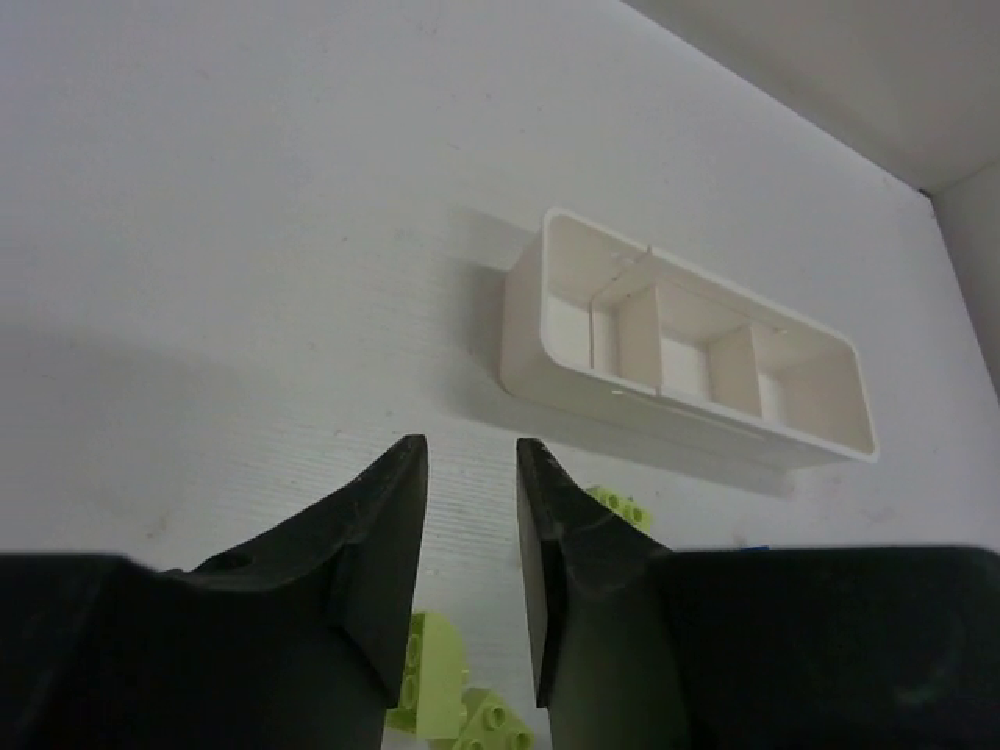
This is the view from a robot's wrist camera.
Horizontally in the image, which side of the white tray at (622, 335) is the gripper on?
left
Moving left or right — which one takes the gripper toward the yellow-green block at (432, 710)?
left
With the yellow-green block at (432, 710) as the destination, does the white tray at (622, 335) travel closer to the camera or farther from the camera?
closer
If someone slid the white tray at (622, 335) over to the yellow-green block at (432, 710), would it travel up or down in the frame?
down
